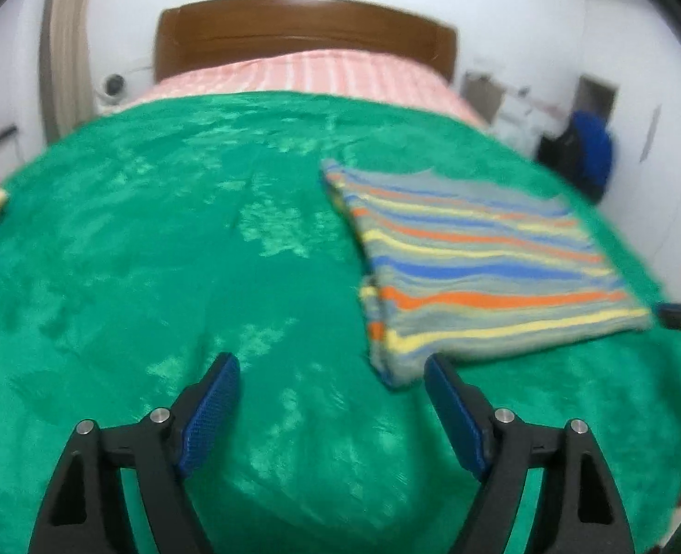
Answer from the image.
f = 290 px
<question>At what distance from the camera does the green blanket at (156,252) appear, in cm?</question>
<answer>Approximately 19 centimeters</answer>
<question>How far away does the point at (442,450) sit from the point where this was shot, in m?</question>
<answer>Approximately 0.12 meters</answer>
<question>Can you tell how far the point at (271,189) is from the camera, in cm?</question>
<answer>Approximately 27 centimeters</answer>
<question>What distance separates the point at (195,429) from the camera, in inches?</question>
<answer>Approximately 3 inches</answer>
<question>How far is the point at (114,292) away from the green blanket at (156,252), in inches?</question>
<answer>Approximately 2 inches</answer>
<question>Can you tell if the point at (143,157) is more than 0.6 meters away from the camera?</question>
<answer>No</answer>
